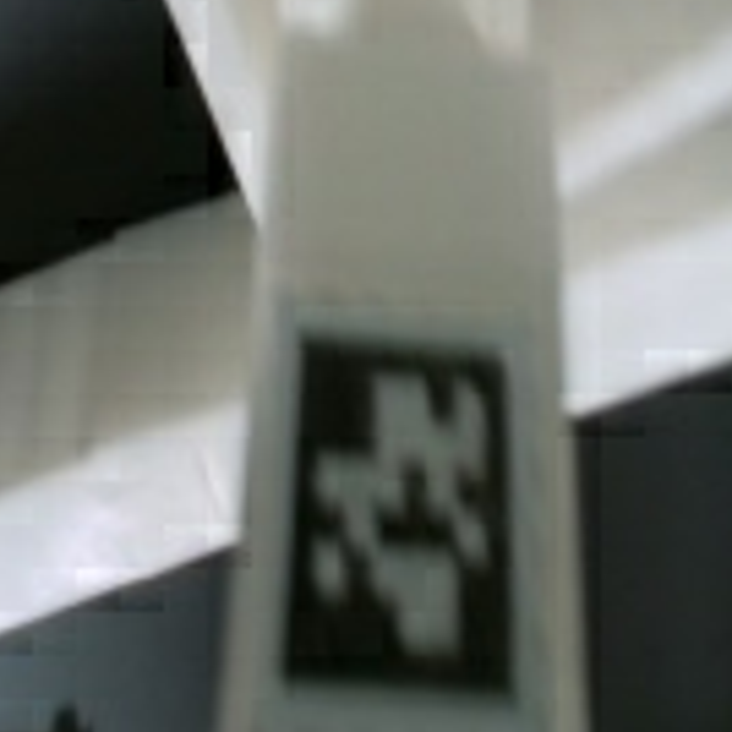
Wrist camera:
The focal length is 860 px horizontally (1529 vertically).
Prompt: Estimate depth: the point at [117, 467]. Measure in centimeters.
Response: Roughly 14.8 cm.

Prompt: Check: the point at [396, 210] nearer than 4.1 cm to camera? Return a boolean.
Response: false

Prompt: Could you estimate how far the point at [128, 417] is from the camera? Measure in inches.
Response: That's 5.8 in.

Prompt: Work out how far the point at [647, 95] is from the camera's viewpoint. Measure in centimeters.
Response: That's 12.8 cm.

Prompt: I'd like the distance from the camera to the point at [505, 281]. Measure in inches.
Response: Close to 3.5 in.

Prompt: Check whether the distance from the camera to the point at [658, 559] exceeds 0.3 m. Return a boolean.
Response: false

